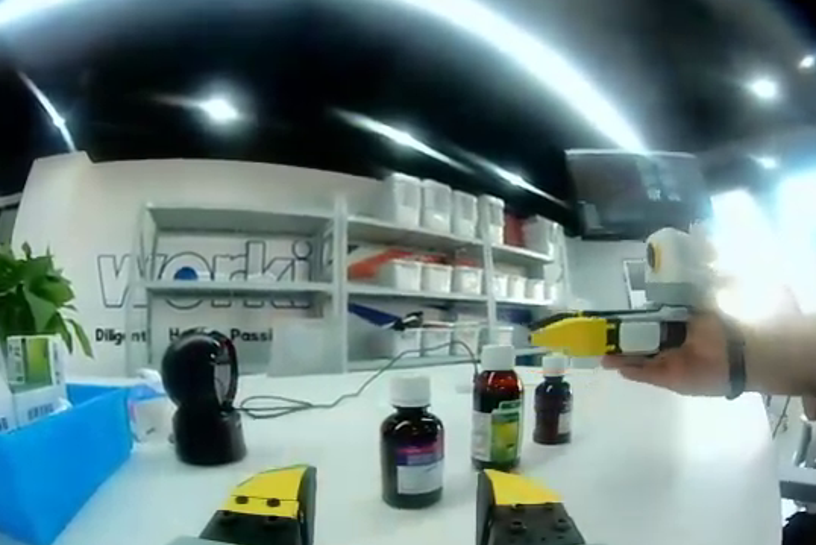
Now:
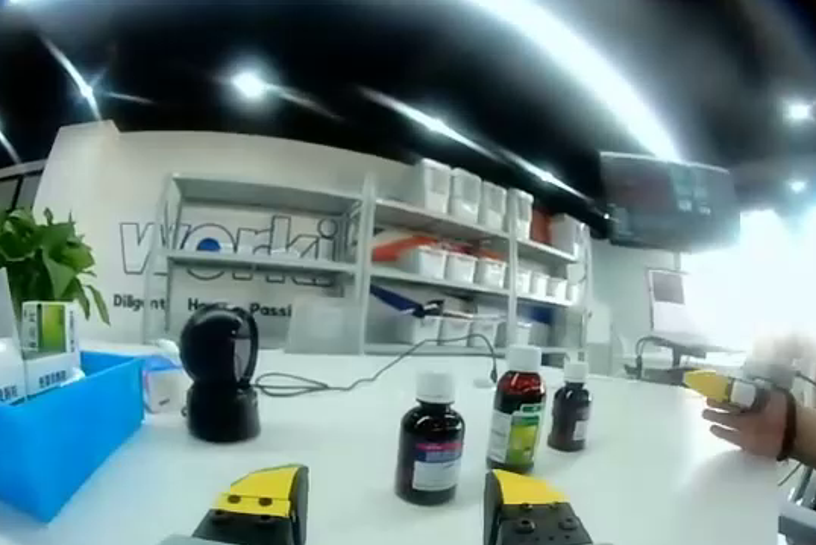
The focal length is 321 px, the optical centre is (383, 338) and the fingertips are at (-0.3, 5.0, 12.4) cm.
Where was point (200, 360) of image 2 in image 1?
[182, 384]
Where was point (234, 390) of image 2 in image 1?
[217, 413]
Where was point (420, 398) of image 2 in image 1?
[396, 404]
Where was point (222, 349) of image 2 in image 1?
[201, 370]
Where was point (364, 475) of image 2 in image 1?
[351, 486]
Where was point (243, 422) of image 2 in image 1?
[229, 444]
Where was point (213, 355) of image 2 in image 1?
[193, 377]
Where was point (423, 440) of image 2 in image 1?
[404, 445]
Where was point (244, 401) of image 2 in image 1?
[229, 423]
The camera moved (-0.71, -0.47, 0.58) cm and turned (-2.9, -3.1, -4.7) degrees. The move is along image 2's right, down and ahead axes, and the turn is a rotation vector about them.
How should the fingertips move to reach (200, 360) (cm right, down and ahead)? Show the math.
In image 1: (182, 384)
Lens distortion: too large to triangulate
Depth by eye ≈ 25.9 cm
Right of the camera ≈ -16.7 cm
Down from the camera ≈ 2.1 cm
From the fingertips = (right, down, depth) - fingertips = (-16.7, 2.1, 25.9) - (-0.3, 5.0, 12.4) = (-16.4, -2.9, 13.5) cm
Between the fingers? no
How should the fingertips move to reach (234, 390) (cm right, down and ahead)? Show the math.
In image 1: (217, 413)
Lens distortion: too large to triangulate
Depth by eye ≈ 28.5 cm
Right of the camera ≈ -14.5 cm
Down from the camera ≈ 5.1 cm
From the fingertips = (right, down, depth) - fingertips = (-14.5, 5.1, 28.5) - (-0.3, 5.0, 12.4) = (-14.2, 0.1, 16.1) cm
Between the fingers? no
